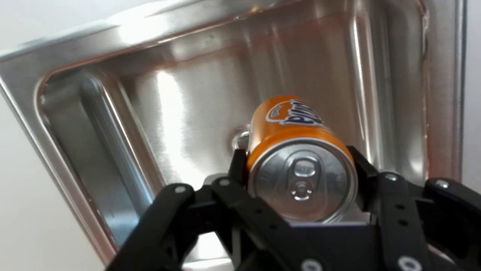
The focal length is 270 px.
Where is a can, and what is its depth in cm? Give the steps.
Position in the image: (303, 176)
Opposite edges: (247, 157), (353, 159)
Apparent size = sqrt((353 - 247)^2 + (159 - 157)^2) = 106 px
Real size ≈ 5.2 cm
Distance from the camera = focal length * real size / apparent size = 270 * 5.2 / 106 = 13.2 cm
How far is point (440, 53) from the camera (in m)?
0.260
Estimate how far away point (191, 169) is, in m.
0.464
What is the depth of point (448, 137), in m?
0.291
